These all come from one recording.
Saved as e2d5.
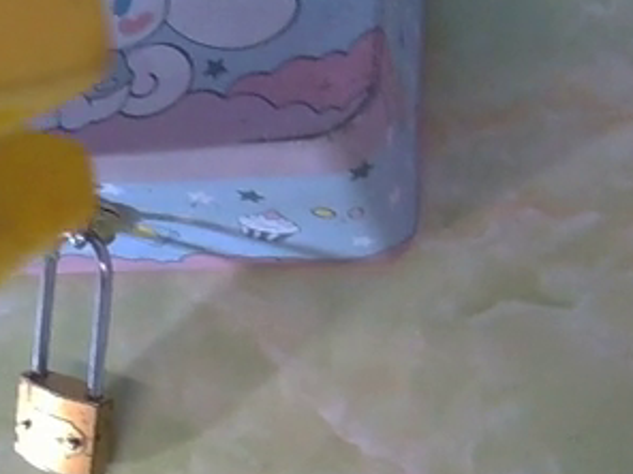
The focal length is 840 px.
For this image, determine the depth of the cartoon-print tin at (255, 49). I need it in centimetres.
19.7cm.
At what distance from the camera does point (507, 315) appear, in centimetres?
23.2cm.
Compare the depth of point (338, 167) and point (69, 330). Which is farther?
Point (69, 330).
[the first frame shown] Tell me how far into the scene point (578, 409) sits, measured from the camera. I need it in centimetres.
21.7cm.
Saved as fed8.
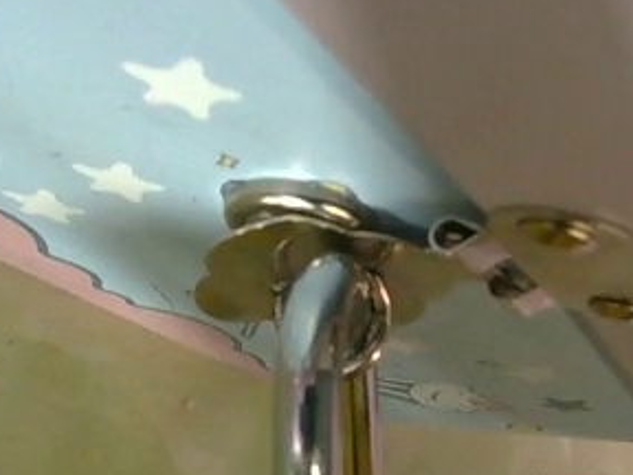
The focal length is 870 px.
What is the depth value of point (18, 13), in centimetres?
5.0cm.
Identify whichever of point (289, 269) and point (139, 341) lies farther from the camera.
Point (139, 341).
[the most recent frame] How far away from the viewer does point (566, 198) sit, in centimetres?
5.6cm.
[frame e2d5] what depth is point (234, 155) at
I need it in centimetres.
18.9cm.
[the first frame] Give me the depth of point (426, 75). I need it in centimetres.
27.1cm.
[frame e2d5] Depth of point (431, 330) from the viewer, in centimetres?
23.5cm.
